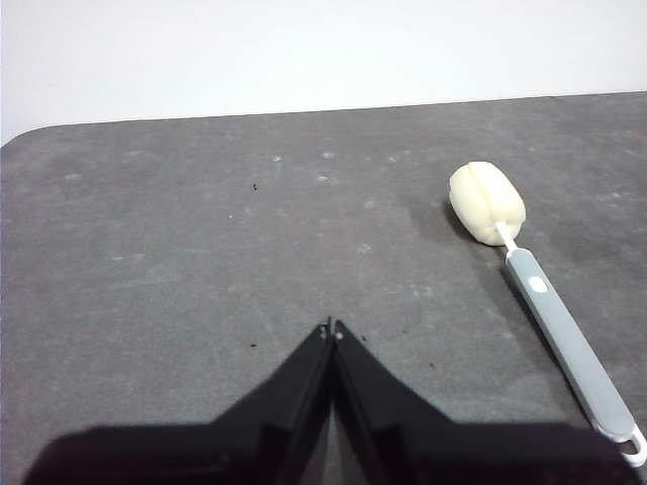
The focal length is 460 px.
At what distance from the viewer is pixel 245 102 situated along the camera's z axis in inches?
27.23

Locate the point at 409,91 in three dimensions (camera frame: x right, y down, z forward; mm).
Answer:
(122, -236, 715)

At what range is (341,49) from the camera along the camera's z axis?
66.8 cm

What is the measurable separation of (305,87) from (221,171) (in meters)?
0.23

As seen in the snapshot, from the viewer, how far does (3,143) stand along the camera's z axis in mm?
664

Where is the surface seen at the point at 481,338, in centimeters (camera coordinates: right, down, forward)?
(9.8, 6.2, 29.9)

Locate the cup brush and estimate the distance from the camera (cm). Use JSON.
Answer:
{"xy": [552, 319], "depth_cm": 29.0}

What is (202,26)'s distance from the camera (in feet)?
2.07

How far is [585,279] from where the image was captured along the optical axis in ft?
1.16

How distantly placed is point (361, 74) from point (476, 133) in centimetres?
19.7

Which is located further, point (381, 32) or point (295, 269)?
point (381, 32)

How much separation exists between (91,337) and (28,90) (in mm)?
515

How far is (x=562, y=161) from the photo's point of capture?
542 mm

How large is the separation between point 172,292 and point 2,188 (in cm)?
30.3

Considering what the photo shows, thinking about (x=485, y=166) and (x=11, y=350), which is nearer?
(x=11, y=350)

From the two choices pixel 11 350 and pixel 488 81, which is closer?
pixel 11 350

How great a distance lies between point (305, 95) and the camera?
2.288ft

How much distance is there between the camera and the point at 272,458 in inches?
2.42
